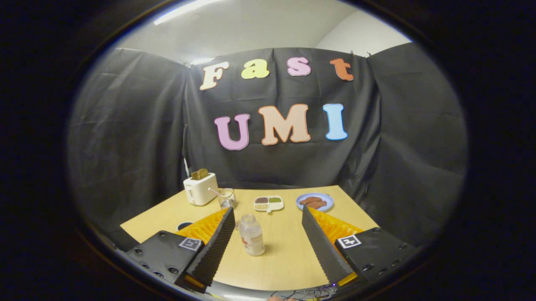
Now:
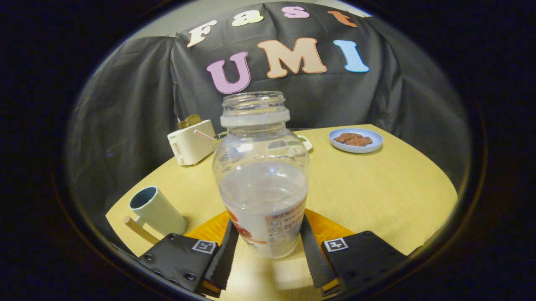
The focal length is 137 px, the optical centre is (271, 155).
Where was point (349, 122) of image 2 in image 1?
[319, 184]
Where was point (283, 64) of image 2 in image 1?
[276, 133]
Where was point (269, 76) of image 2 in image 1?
[263, 143]
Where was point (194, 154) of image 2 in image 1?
[202, 199]
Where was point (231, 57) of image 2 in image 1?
[235, 117]
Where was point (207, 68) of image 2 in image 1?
[215, 121]
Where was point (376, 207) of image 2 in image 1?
[306, 246]
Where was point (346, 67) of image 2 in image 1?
[327, 135]
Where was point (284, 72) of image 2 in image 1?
[275, 140]
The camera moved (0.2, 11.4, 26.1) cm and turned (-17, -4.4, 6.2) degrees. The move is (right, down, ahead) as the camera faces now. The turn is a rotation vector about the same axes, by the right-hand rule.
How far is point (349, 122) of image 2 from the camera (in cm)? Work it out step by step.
In image 1: (319, 184)
Lens distortion: too large to triangulate
Depth ≈ 66.8 cm
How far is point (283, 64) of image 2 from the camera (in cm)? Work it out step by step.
In image 1: (276, 133)
Lens distortion: too large to triangulate
Depth ≈ 58.7 cm
